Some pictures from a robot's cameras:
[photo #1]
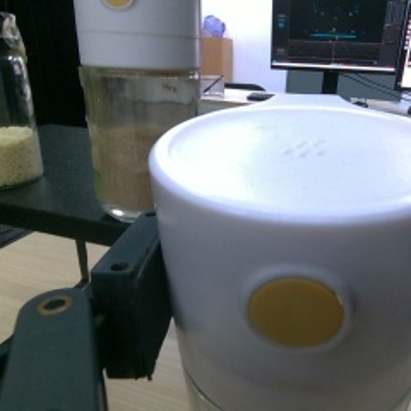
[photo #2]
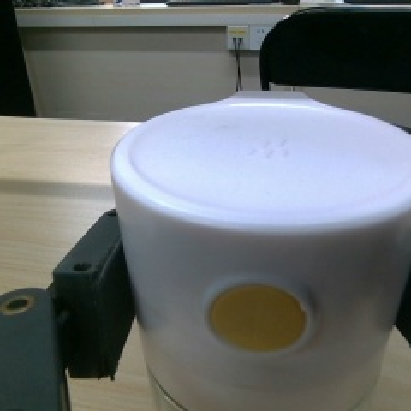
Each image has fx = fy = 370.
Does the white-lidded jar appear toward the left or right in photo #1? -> Right.
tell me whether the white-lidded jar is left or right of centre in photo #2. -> Right.
